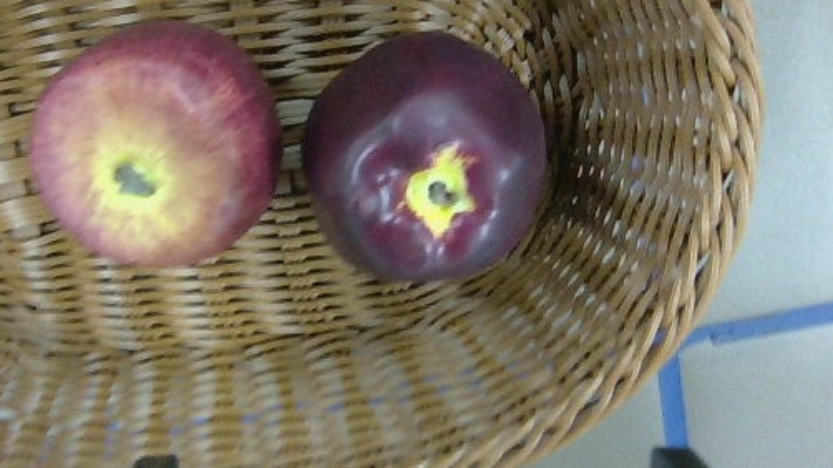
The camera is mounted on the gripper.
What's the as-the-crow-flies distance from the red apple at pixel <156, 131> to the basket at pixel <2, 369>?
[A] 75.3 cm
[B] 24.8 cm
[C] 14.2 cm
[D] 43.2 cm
C
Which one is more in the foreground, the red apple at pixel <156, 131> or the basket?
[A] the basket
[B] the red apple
B
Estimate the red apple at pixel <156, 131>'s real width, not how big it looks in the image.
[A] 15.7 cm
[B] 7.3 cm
B
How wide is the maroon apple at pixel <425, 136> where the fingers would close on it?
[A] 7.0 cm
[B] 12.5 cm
A
